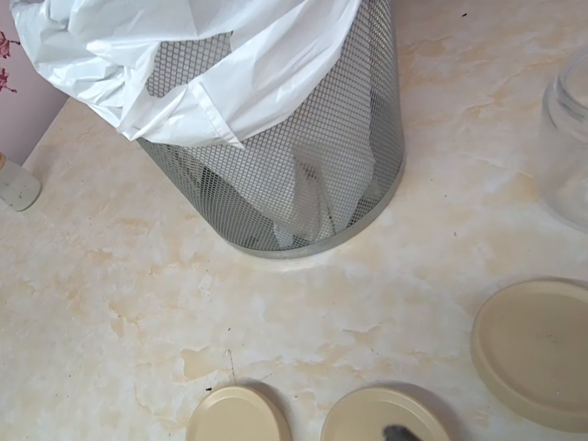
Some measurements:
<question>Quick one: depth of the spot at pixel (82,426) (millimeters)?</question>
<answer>around 372 millimeters</answer>
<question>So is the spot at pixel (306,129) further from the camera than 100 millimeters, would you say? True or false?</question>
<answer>true</answer>
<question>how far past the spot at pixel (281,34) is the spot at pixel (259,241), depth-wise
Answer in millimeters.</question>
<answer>around 180 millimeters</answer>
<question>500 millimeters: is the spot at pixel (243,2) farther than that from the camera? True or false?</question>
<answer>false</answer>
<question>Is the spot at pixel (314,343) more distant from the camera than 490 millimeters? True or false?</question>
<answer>false</answer>
